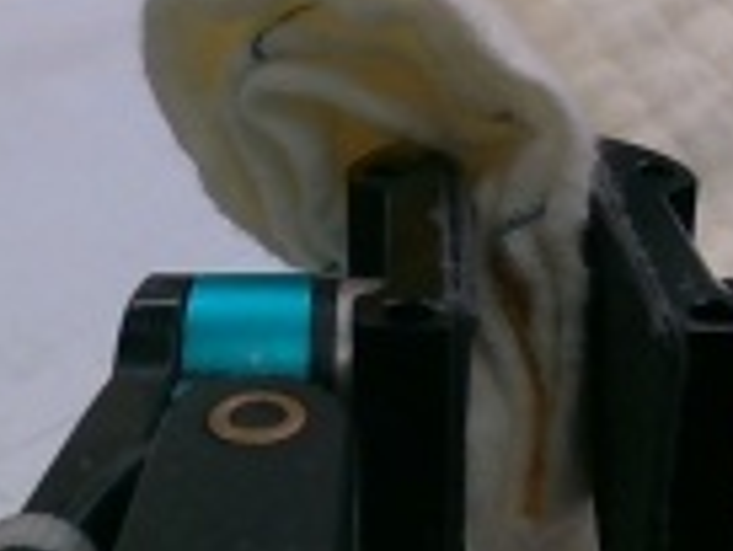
direct distance the spot at [543, 238]–the spot at [371, 548] (metres) ... 0.031
the spot at [666, 104] compared to the spot at [623, 195], nearer ... spot at [623, 195]
estimated 3D distance, the spot at [238, 56] to the spot at [569, 537] (metres) ... 0.052
the spot at [569, 537] camera distance (metres) ... 0.097
depth reading for the spot at [430, 125] (metres) ... 0.105
straight-line distance the spot at [666, 104] to the spot at [623, 195] (metres) ... 0.048
viewer distance to the spot at [543, 238] (metres) ... 0.099
